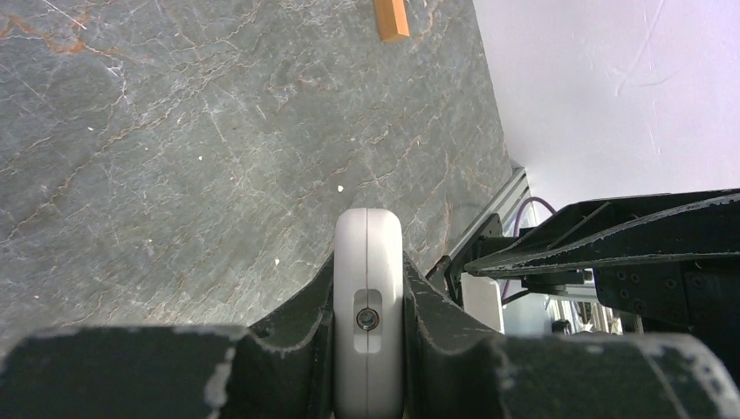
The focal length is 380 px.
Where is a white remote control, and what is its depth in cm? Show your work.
Location: (368, 239)
Endpoints: (334, 313), (402, 313)
Span in pixels = 402 − 334 = 68 px
Physical span ≈ 1.6 cm
Distance = focal length × physical span ÷ span in pixels = 380 × 1.6 ÷ 68 = 8.9 cm
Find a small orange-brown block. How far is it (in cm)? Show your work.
Location: (389, 35)
Endpoints: (377, 22), (405, 17)
Span in pixels = √((405 − 377)² + (22 − 17)²) = 28 px
Physical span ≈ 3.3 cm
Distance = focal length × physical span ÷ span in pixels = 380 × 3.3 ÷ 28 = 44.8 cm
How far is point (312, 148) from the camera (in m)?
0.34
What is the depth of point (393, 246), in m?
0.09
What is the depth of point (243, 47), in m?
0.29
